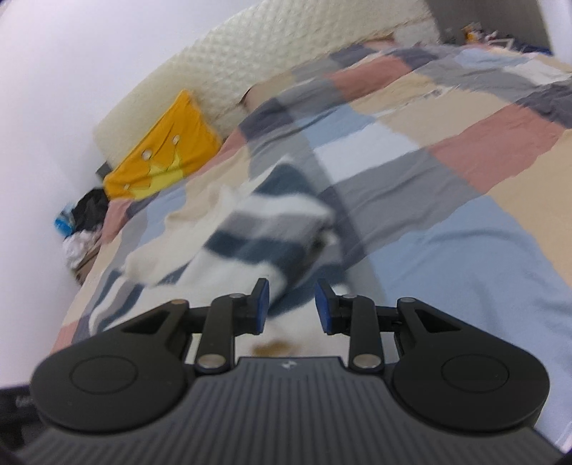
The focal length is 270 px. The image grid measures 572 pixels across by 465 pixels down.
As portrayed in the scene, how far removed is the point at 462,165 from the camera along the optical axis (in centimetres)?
31.0

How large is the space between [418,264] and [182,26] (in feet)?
4.42

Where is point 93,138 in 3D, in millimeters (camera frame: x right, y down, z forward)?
(-1047, -439, 1070)

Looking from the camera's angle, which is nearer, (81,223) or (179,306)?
(179,306)

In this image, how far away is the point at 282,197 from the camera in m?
0.33

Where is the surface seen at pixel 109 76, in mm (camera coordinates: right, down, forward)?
(-959, -765, 1003)

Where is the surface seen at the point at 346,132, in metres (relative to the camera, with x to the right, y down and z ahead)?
(0.127, -0.203, 0.574)

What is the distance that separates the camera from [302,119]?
0.75 metres

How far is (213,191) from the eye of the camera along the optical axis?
0.51m

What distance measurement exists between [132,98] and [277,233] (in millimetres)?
1184

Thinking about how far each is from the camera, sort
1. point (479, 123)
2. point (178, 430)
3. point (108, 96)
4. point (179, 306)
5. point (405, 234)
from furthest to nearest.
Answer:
1. point (108, 96)
2. point (479, 123)
3. point (405, 234)
4. point (179, 306)
5. point (178, 430)

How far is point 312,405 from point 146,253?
565mm

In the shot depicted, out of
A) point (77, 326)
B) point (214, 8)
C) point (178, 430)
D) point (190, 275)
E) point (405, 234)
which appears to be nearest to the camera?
point (178, 430)

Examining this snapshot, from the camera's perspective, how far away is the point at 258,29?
0.90 meters

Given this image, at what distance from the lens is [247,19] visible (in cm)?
87.2

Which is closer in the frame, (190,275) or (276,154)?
(190,275)

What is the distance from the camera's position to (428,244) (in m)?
0.24

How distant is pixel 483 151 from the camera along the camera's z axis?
12.11 inches

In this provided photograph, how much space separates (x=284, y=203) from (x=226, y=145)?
643 mm

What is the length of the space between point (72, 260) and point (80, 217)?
0.811ft

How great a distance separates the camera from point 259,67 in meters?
0.97

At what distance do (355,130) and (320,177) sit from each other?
18.9 centimetres

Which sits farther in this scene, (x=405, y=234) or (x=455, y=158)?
(x=455, y=158)
